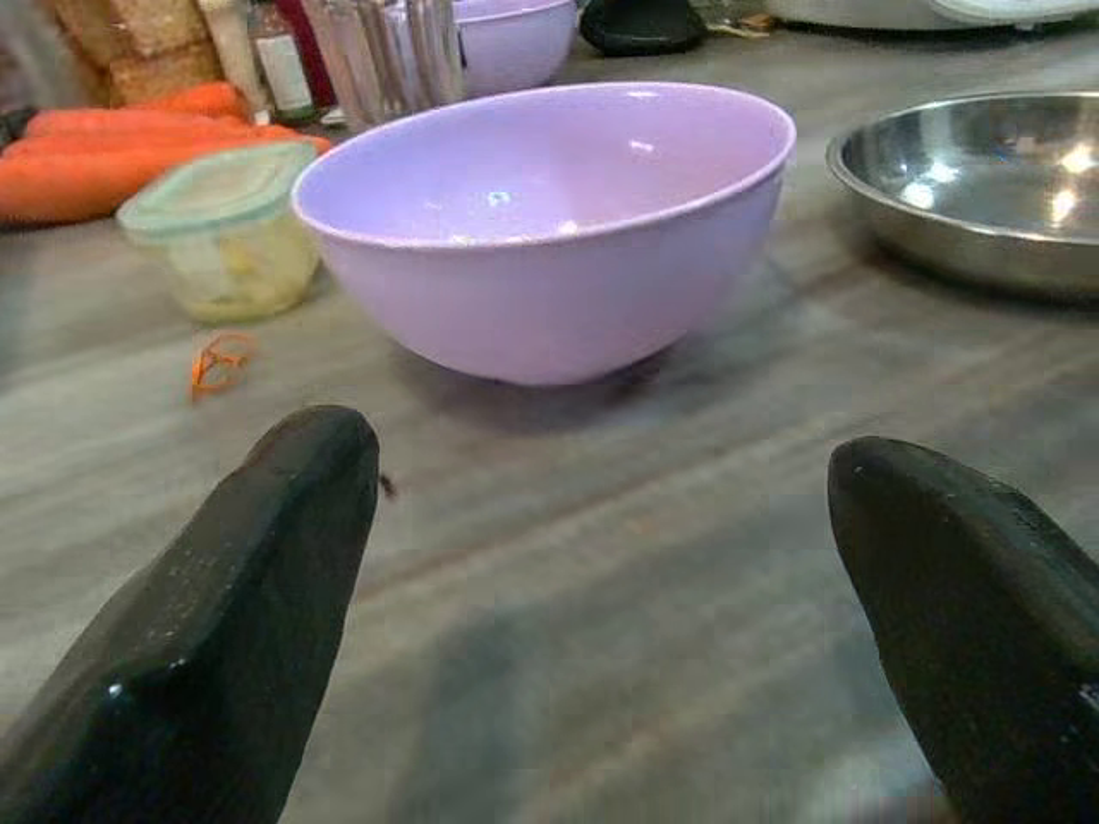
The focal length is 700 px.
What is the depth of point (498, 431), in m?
0.192
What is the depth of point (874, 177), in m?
0.258
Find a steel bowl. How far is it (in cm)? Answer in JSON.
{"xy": [979, 187], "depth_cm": 25.2}
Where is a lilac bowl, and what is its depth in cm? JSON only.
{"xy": [558, 266], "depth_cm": 14.4}
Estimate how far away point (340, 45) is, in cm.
32.0
